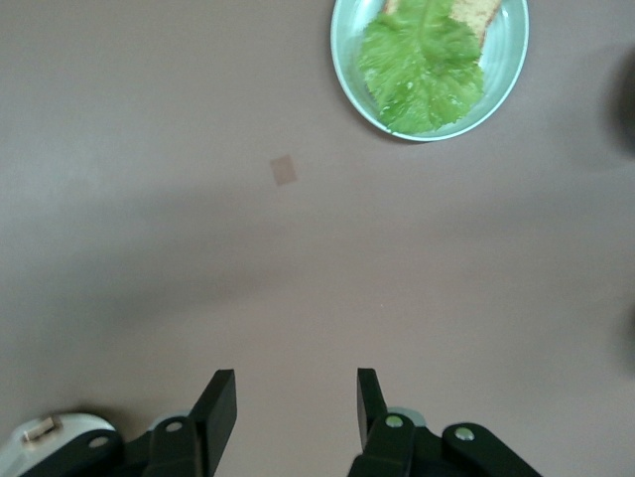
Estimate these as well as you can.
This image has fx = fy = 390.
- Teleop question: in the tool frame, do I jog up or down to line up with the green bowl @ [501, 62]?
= up
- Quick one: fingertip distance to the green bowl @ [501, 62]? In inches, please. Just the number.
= 15.7
